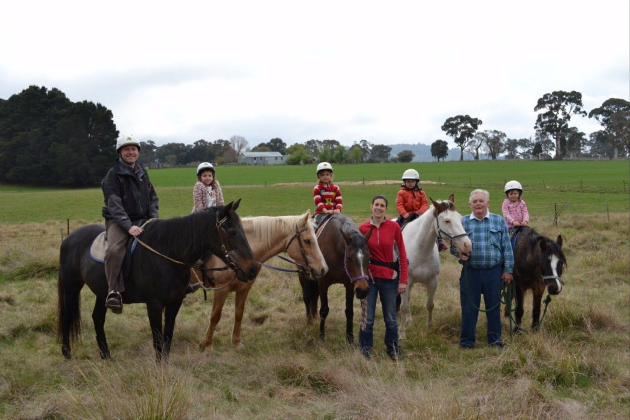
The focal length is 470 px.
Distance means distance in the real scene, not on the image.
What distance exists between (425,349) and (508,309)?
4.77 ft

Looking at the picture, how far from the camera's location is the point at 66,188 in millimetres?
19062

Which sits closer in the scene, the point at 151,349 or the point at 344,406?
the point at 344,406

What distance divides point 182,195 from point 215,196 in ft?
87.8

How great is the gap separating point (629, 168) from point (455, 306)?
70584 mm

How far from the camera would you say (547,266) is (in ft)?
22.8

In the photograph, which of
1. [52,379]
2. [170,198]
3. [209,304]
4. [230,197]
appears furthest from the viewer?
[230,197]

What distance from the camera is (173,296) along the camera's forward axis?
5512 mm

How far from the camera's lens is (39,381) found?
17.3ft

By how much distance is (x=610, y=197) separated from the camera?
34906 mm

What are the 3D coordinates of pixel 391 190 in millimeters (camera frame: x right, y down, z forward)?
(6698, -1713, 41688)

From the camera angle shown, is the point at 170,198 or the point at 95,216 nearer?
the point at 95,216

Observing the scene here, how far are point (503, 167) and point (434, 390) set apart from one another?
79.0 metres

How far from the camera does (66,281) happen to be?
6.37 metres

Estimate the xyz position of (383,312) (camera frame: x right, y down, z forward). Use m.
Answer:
(0.89, 1.33, 6.16)

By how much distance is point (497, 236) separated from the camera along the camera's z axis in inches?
263

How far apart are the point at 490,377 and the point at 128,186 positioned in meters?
4.86

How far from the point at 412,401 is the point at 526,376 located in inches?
79.3

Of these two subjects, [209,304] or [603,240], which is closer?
[209,304]

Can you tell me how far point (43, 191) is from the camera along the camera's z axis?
17.3 meters

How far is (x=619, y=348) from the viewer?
23.3 feet

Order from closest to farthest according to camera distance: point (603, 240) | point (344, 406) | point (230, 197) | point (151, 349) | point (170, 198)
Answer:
point (344, 406), point (151, 349), point (603, 240), point (170, 198), point (230, 197)

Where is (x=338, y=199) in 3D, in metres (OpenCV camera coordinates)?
(0.39, -0.18, 8.08)
